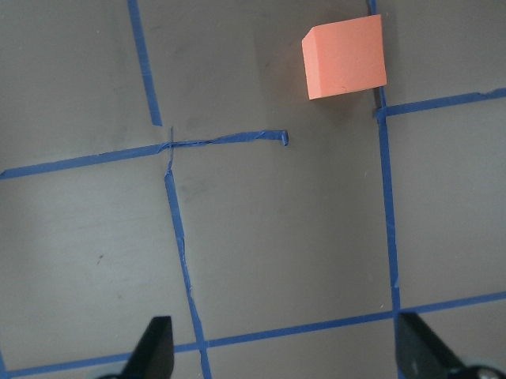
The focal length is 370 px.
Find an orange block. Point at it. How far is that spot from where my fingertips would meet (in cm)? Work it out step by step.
Where the fingertips would meet: at (282, 322), depth: about 16.0 cm
Orange block: at (343, 51), depth: about 32.5 cm
Forward = object depth - fingertip depth = 32.5 - 16.0 = 16.5 cm
Right of the fingertips: about 6.7 cm
Down from the fingertips: about -18.1 cm
Straight-line distance = sqrt(forward^2 + right^2 + down^2) = sqrt(16.5^2 + 6.7^2 + (-18.1)^2) = 25.4 cm
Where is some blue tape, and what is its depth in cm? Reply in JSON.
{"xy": [141, 50], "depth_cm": 37.6}
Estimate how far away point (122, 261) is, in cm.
42.3
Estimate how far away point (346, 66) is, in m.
0.327
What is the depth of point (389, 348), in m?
0.454
